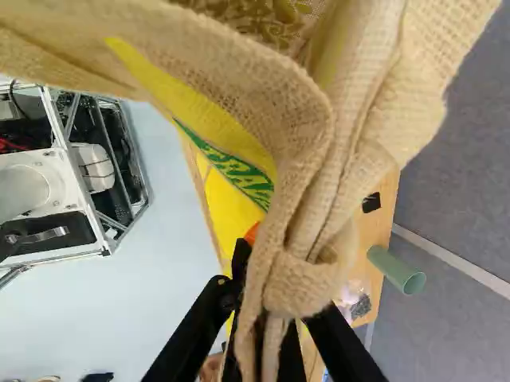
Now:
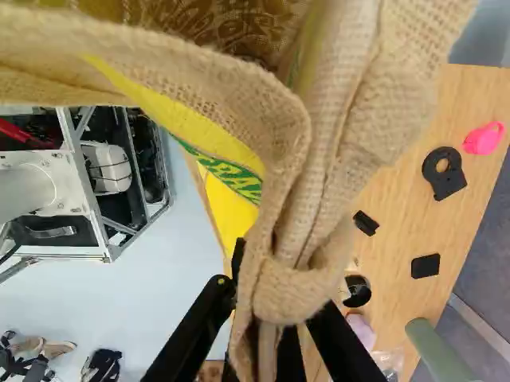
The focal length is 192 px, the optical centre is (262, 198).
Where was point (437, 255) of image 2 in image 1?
[378, 193]
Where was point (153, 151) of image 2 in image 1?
[126, 152]
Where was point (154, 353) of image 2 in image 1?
[148, 365]
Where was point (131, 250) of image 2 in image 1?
[111, 259]
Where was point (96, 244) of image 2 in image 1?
[92, 240]
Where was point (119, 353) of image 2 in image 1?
[110, 374]
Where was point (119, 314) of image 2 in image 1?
[105, 331]
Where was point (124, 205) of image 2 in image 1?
[107, 205]
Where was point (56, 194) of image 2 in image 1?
[51, 192]
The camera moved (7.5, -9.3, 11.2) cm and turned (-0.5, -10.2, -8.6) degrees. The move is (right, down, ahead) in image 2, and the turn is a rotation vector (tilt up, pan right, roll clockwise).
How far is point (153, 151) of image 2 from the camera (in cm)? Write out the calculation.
In image 1: (126, 152)
Lens distortion: small
Without the rotation = (126, 152) rotated by (0.5, 10.2, 8.6) degrees = (179, 139)
Shift in x = 179 - 153 = 26 px
Pixels from centre = 179 - 262 = -83 px
Depth = (focal length × move right - pixels from centre × move ahead) / shift = (192 × 7.5 - (-83) × 11.2) / 26 = (1440 - (-929.6)) / 26 = 2369.6 / 26 = 91.1 cm
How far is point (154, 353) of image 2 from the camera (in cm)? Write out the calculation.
In image 1: (148, 365)
Lens distortion: small
Without the rotation = (148, 365) rotated by (0.5, 10.2, 8.6) degrees = (170, 332)
Shift in y = 332 - 353 = -21 px
Pixels from centre = 332 - 198 = 134 px
Depth = (focal length × move down - pixels from centre × move ahead) / shift = (192 × (-9.3) - 134 × 11.2) / (-21) = (-1785.6 - 1500.8) / (-21) = -3286.4 / (-21) = 156.5 cm
